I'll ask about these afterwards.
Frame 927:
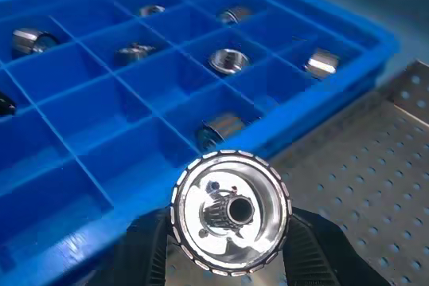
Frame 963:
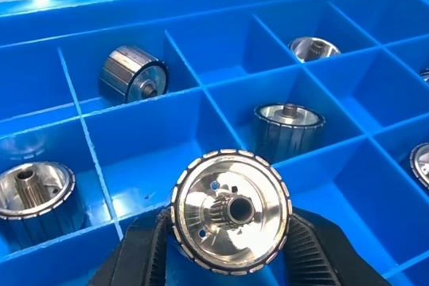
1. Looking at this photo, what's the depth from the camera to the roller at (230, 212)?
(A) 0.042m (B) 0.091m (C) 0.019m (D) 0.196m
B
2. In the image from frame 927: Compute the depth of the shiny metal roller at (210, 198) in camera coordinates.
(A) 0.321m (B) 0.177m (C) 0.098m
C
